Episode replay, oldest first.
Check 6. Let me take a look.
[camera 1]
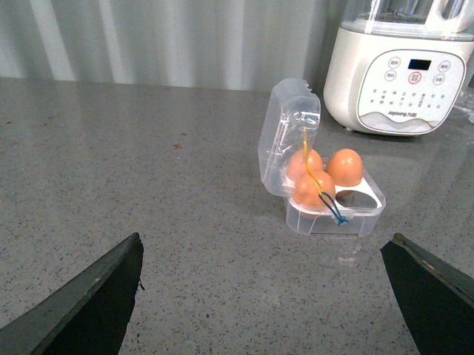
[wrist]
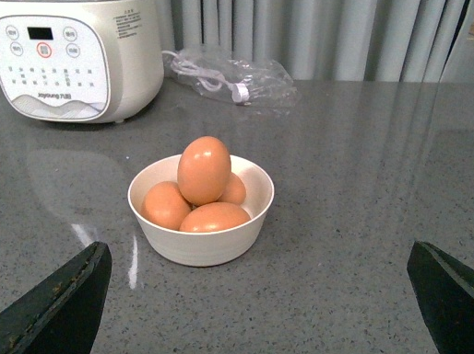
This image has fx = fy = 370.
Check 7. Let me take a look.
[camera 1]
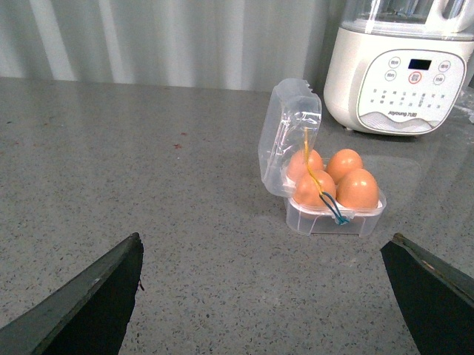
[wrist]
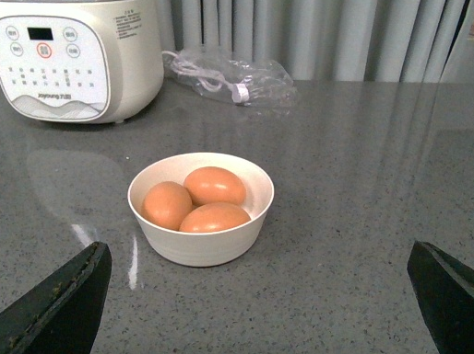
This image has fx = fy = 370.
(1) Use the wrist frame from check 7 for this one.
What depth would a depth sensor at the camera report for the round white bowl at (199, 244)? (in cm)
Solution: Relative to the camera, the round white bowl at (199, 244) sits at a depth of 26.1 cm.
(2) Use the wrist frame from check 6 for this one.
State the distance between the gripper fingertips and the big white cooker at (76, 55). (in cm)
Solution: Measured from the fingertips, the big white cooker at (76, 55) is 41.9 cm away.
